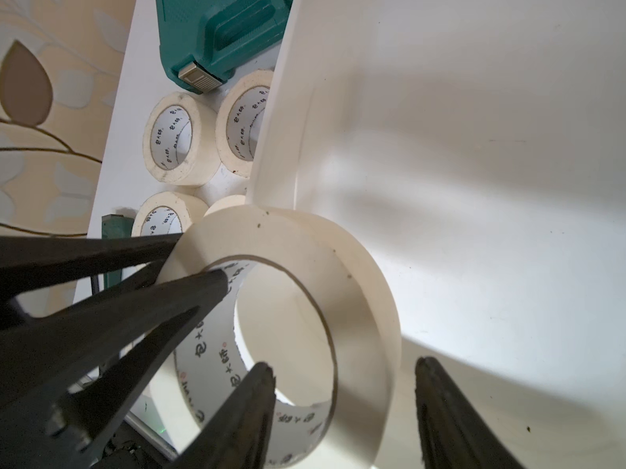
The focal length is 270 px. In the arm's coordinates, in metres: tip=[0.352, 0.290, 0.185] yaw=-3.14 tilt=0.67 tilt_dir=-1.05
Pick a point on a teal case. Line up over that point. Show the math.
Teal case: at (216, 29)
Spot straight below the gripper: (341, 376)
Offset right in the image: about -0.206 m
Offset up in the image: about 0.287 m
Image right, in the arm's axes = (cos(yaw), sin(yaw)) = (cos(-3.14), sin(-3.14)) = (-1.000, -0.002)
Image up, in the arm's axes = (-sin(yaw), cos(yaw)) = (0.002, -1.000)
Move = offset right * image right + offset up * image up = -0.206 * (-1.000, -0.002) + 0.287 * (0.002, -1.000) = (0.207, -0.287) m
New position = tip + move = (0.352, 0.290) + (0.207, -0.287) = (0.559, 0.003) m
Distance to move = sqrt(0.207^2 + (-0.287)^2) = 0.354 m
Already lined up (within 0.02 m)? 0.354 >= 0.02, so no
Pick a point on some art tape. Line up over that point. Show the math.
Art tape: at (327, 433)
Spot straight below the gripper: (341, 376)
Offset right in the image: about -0.007 m
Offset up in the image: about -0.021 m
Image right, in the arm's axes = (cos(yaw), sin(yaw)) = (cos(-3.14), sin(-3.14)) = (-1.000, -0.002)
Image up, in the arm's axes = (-sin(yaw), cos(yaw)) = (0.002, -1.000)
Move = offset right * image right + offset up * image up = -0.007 * (-1.000, -0.002) + (-0.021) * (0.002, -1.000) = (0.007, 0.021) m
New position = tip + move = (0.352, 0.290) + (0.007, 0.021) = (0.359, 0.311) m
Distance to move = sqrt(0.007^2 + 0.021^2) = 0.022 m
Already lined up (within 0.02 m)? 0.022 >= 0.02, so no
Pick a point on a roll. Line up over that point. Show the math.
Roll: at (243, 107)
Spot straight below the gripper: (341, 376)
Offset right in the image: about -0.178 m
Offset up in the image: about 0.202 m
Image right, in the arm's axes = (cos(yaw), sin(yaw)) = (cos(-3.14), sin(-3.14)) = (-1.000, -0.002)
Image up, in the arm's axes = (-sin(yaw), cos(yaw)) = (0.002, -1.000)
Move = offset right * image right + offset up * image up = -0.178 * (-1.000, -0.002) + 0.202 * (0.002, -1.000) = (0.178, -0.202) m
New position = tip + move = (0.352, 0.290) + (0.178, -0.202) = (0.530, 0.088) m
Distance to move = sqrt(0.178^2 + (-0.202)^2) = 0.269 m
Already lined up (within 0.02 m)? 0.269 >= 0.02, so no
